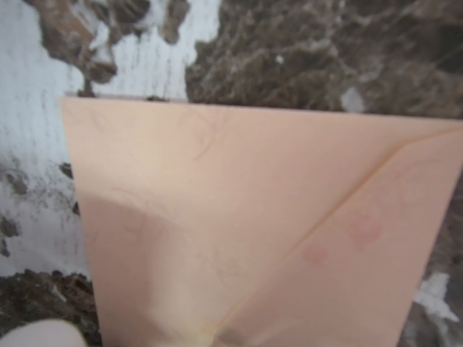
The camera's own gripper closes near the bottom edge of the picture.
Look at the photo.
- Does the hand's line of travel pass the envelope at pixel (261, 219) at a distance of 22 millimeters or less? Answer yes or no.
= no
